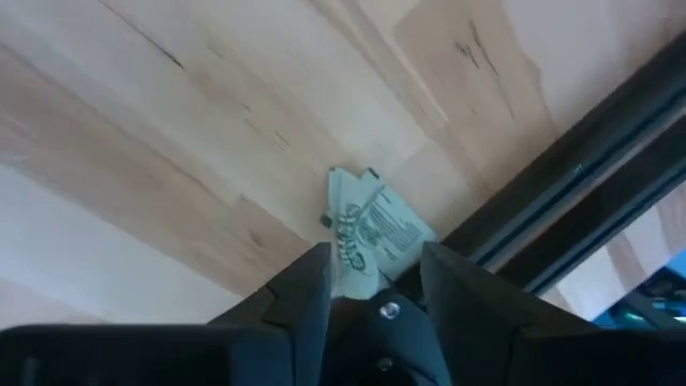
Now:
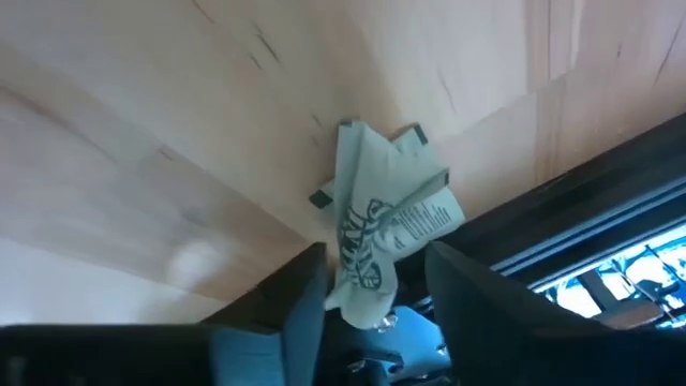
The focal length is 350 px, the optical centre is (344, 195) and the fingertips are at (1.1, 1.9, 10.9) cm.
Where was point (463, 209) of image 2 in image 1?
[427, 223]
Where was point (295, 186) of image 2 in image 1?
[307, 211]
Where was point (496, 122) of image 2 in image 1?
[419, 160]
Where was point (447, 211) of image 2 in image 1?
[414, 225]
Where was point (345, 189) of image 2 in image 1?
[336, 206]
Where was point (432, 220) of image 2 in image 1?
[406, 232]
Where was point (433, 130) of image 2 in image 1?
[381, 169]
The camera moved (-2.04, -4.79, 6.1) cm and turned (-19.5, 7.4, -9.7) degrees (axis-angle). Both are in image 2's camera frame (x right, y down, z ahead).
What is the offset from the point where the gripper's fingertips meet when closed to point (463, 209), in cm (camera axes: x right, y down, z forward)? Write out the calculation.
Match in image 1: (427, 223)
Lens distortion: small
With the camera's turn undone = (427, 223) rotated by (19.5, -7.4, 9.7) degrees = (386, 113)
Disparity in y = 113 − 209 = -96 px
Pixels from centre = 113 − 195 = -82 px
Depth = (focal length × move down − pixels from centre × move ahead) / disparity = (350 × (-4.79) − (-82) × 6.1) / (-96) = (-1676.5 − (-500.2)) / (-96) = -1176.3 / (-96) = 12.3 cm
Right of the camera = (x − centre x) × depth / focal length = (463 − 344) × 12.3 / 350 = 4.2 cm
Down from the camera = (y − centre y) × depth / focal length = (209 − 195) × 12.3 / 350 = 0.5 cm
From the fingertips = (right, down, depth) − fingertips = (4.2, 0.5, 12.3) − (1.1, 1.9, 10.9) = (3.1, -1.4, 1.4) cm
Would the fingertips close on that exact spot? no
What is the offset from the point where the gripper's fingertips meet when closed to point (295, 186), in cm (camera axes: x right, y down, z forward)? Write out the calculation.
Match in image 1: (307, 211)
Lens distortion: small
With the camera's turn undone = (307, 211) rotated by (19.5, -7.4, 9.7) degrees = (266, 77)
Disparity in y = 77 − 186 = -109 px
Pixels from centre = 77 − 195 = -118 px
Depth = (focal length × move down − pixels from centre × move ahead) / disparity = (350 × (-4.79) − (-118) × 6.1) / (-109) = (-1676.5 − (-719.8)) / (-109) = -956.7 / (-109) = 8.8 cm
Right of the camera = (x − centre x) × depth / focal length = (295 − 344) × 8.8 / 350 = -1.2 cm
Down from the camera = (y − centre y) × depth / focal length = (186 − 195) × 8.8 / 350 = -0.2 cm
From the fingertips = (right, down, depth) − fingertips = (-1.2, -0.2, 8.8) − (1.1, 1.9, 10.9) = (-2.3, -2.1, -2.1) cm
Would the fingertips close on that exact spot? no
